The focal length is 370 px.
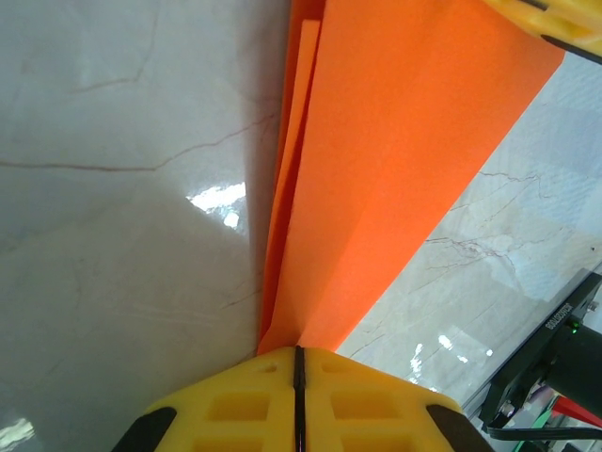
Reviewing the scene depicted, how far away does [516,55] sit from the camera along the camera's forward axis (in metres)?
0.092

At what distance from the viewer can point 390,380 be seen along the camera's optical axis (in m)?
0.072

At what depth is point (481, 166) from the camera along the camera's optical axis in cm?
10.8

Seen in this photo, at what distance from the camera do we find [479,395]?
0.267 m

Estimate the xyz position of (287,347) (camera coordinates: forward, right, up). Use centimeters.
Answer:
(8.6, -0.2, -2.8)

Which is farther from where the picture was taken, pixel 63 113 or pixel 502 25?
pixel 502 25

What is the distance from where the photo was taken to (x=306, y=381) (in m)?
0.073

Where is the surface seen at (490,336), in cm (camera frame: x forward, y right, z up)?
(21.6, 11.5, -6.4)

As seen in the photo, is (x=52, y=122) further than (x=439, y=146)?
No

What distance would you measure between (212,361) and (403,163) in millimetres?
60

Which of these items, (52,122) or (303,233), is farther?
(303,233)

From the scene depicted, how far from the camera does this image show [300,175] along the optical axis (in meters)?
0.067

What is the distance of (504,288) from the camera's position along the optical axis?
0.632 feet

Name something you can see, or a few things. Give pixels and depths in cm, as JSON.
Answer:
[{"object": "orange paper", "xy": [395, 169], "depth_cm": 8.4}]

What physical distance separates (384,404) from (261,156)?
0.051 meters

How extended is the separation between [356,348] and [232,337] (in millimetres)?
51

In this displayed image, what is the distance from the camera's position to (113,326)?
59 mm
